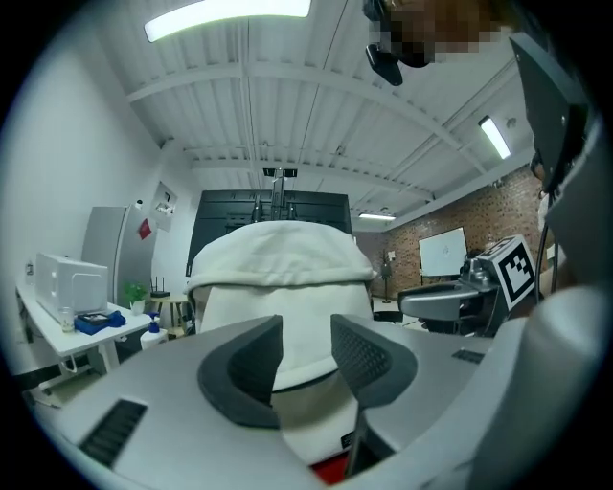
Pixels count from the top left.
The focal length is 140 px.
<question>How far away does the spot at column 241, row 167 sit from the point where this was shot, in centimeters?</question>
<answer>244.1 centimeters.</answer>
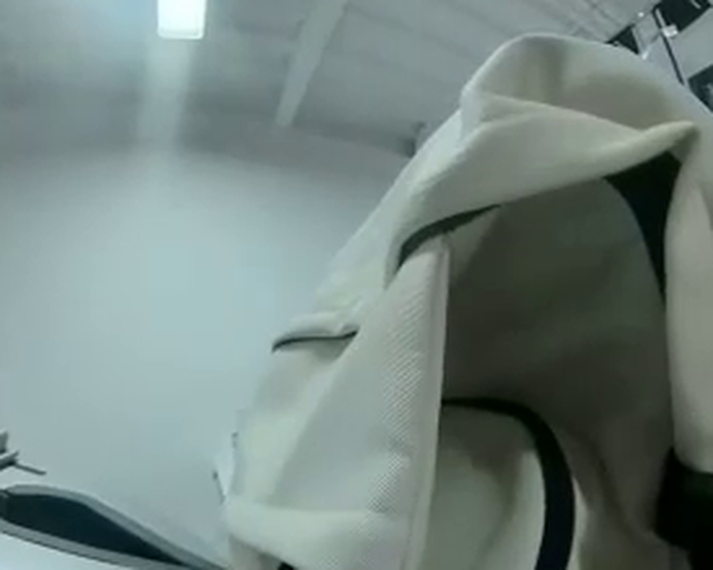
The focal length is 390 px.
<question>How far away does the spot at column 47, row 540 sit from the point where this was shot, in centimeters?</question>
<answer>7.7 centimeters.</answer>
